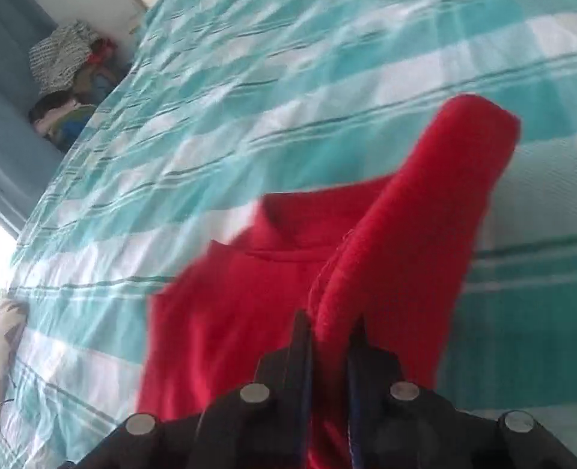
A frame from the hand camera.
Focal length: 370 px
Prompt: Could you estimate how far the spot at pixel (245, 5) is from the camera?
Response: 91.9 centimeters, roughly.

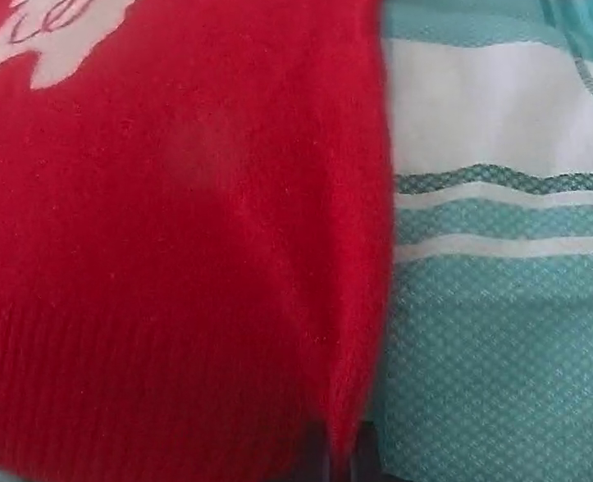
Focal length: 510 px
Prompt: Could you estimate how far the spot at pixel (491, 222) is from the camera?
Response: 12.7 centimeters, roughly.

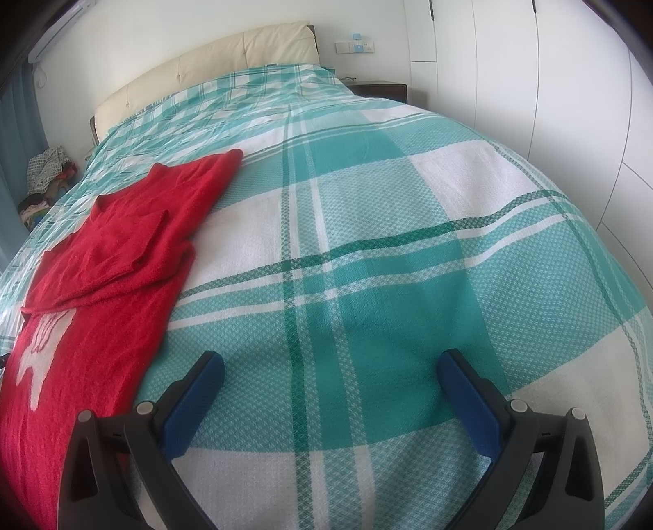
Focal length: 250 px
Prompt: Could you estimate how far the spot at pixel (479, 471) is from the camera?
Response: 5.9 centimeters, roughly.

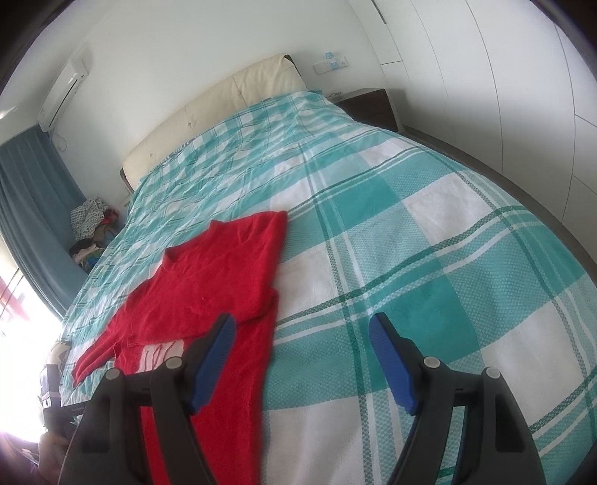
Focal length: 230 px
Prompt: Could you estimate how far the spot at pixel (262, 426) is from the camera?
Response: 14.5 centimeters, roughly.

